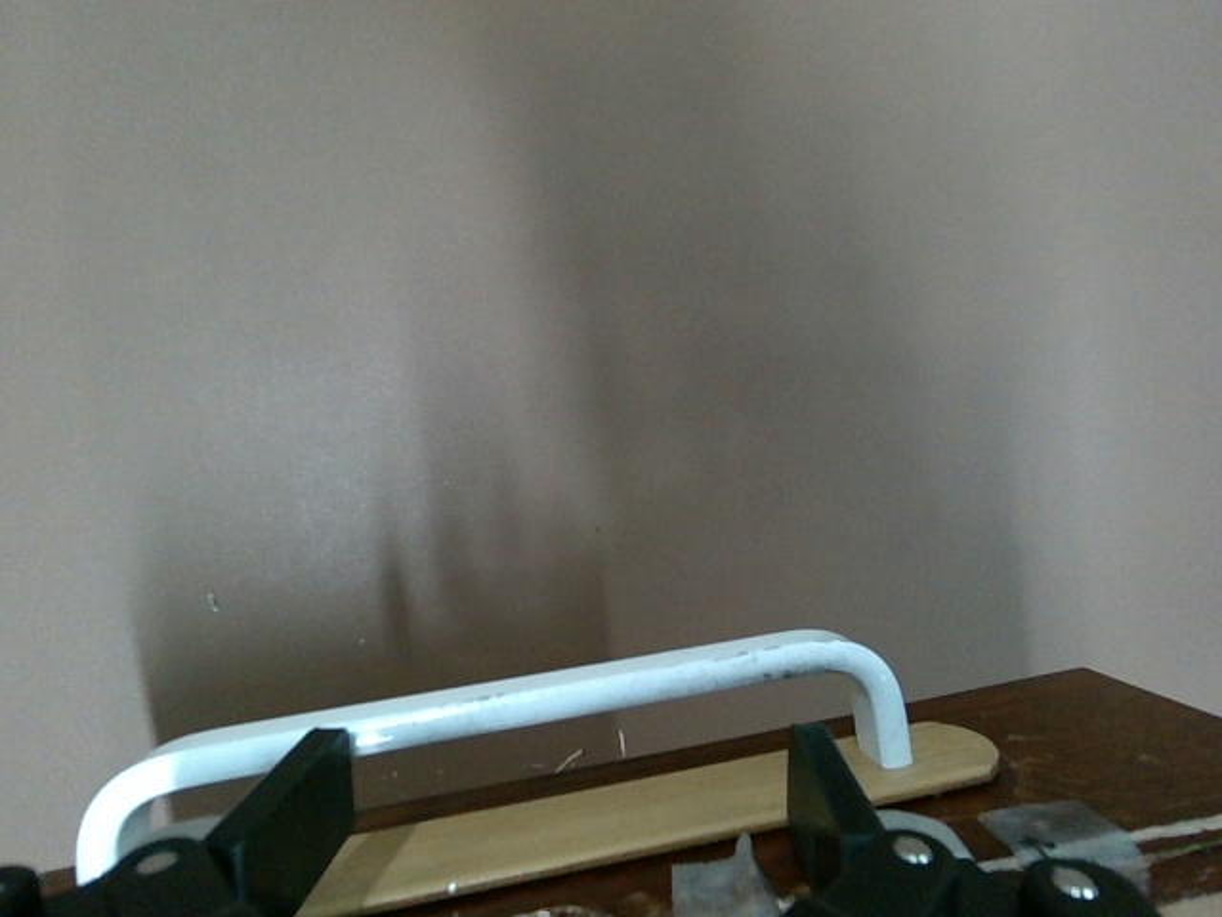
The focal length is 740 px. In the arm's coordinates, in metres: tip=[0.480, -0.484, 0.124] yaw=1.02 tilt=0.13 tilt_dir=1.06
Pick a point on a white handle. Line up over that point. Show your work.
White handle: at (231, 753)
Spot straight below the gripper: (549, 595)
Offset right in the image: about -0.067 m
Offset up in the image: about 0.008 m (measured parallel to the ground, though from here the point appears below the landing spot)
Image right, in the arm's axes = (cos(yaw), sin(yaw)) = (cos(1.02), sin(1.02)) = (0.523, 0.852)
Image up, in the arm's axes = (-sin(yaw), cos(yaw)) = (-0.852, 0.523)
Move = offset right * image right + offset up * image up = -0.067 * (0.523, 0.852) + 0.008 * (-0.852, 0.523) = (-0.042, -0.053) m
Target = tip + move = (0.480, -0.484) + (-0.042, -0.053) = (0.438, -0.537) m
Distance to move = sqrt((-0.042)^2 + (-0.053)^2) = 0.068 m
Lined up to begin with (within 0.02 m)? 0.068 >= 0.02, so no
